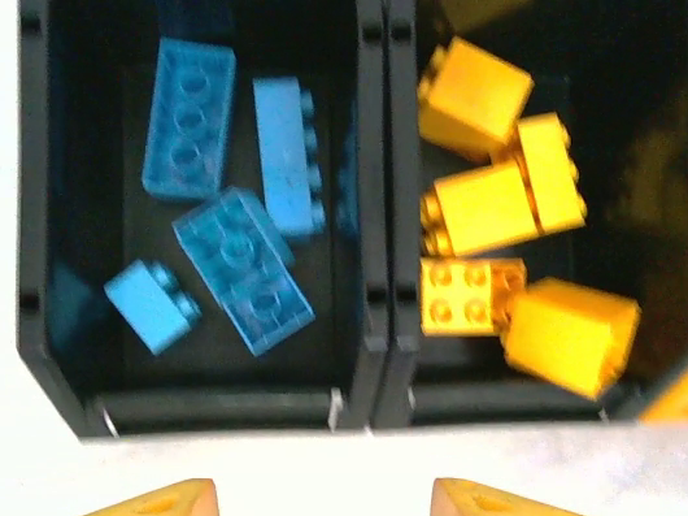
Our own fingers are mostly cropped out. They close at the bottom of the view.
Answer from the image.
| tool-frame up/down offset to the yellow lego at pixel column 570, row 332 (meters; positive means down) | 0.022 |
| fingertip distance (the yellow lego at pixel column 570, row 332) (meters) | 0.148 |
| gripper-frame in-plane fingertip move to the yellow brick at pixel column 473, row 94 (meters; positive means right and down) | [0.066, -0.061] |
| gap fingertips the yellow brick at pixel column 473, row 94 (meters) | 0.192 |
